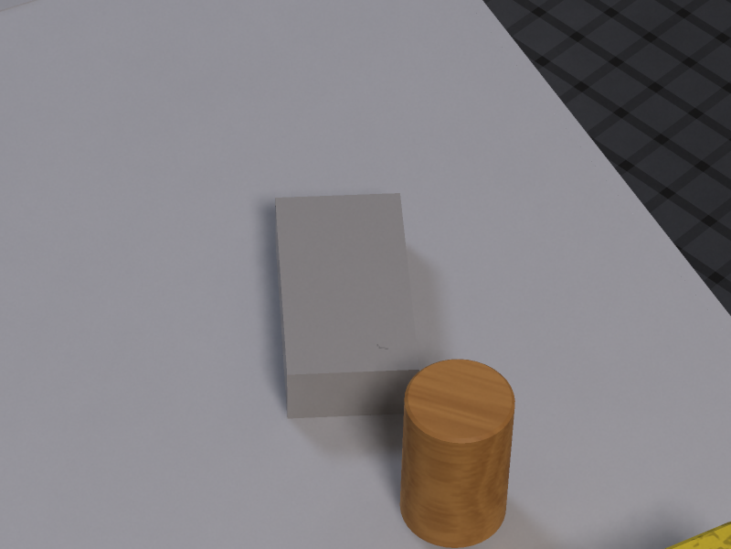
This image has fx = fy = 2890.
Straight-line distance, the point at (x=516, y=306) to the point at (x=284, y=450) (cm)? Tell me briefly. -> ~7.1 cm
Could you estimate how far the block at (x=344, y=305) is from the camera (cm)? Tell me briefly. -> Estimated at 67.2 cm.
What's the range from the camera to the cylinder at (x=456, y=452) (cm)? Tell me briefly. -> Approximately 61.8 cm.
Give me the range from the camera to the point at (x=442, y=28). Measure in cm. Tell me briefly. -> It's 76.1 cm away.
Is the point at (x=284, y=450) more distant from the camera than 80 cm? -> no
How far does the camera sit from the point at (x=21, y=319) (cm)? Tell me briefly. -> Looks like 68.8 cm.
